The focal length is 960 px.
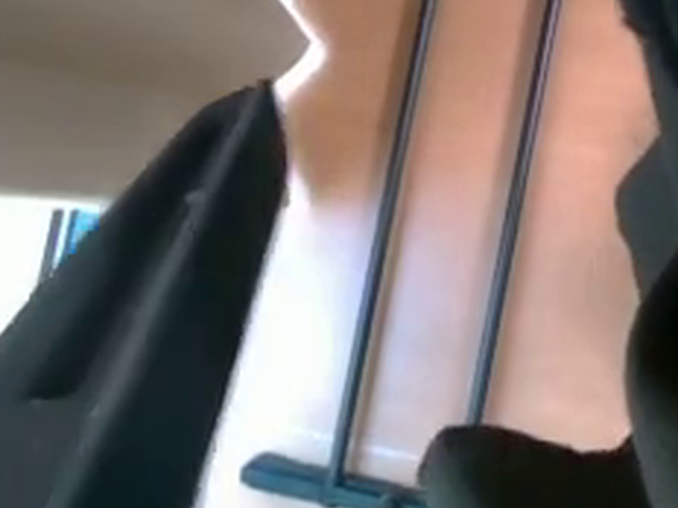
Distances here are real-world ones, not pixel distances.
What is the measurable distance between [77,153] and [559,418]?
634mm

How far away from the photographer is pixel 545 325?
117.6cm

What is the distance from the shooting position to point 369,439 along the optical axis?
1253mm

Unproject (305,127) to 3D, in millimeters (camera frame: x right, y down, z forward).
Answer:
(-39, -167, 1276)

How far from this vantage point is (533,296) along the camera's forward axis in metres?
1.181

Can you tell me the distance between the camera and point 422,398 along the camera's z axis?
123.1cm

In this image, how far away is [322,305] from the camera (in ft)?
4.171

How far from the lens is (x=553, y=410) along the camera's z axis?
1173mm

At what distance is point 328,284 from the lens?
4.162 ft

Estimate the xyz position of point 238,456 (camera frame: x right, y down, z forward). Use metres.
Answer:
(-0.117, 0.254, 1.304)

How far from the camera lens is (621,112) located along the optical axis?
3.747 ft

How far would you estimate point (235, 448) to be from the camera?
130.3 cm

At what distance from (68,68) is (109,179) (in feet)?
0.363

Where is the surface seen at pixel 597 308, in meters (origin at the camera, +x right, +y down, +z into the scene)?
(0.318, 0.069, 1.154)
